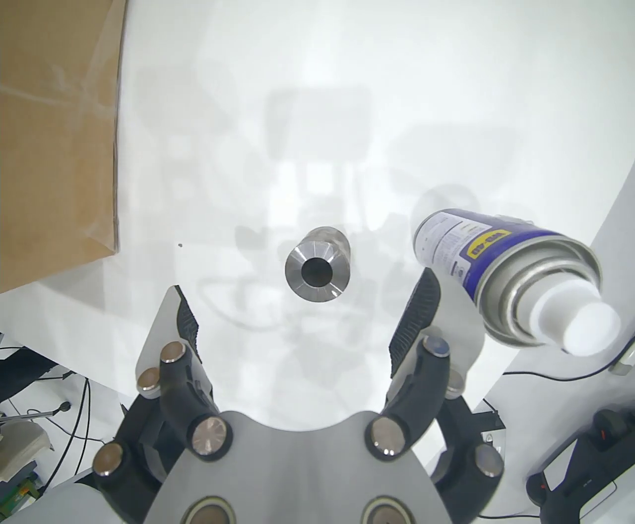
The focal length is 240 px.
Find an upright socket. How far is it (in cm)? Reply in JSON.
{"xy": [318, 269], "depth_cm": 14.2}
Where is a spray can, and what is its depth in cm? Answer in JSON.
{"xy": [496, 268], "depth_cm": 8.3}
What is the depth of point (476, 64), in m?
0.127
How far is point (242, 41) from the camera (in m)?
0.147
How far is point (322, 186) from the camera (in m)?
0.170
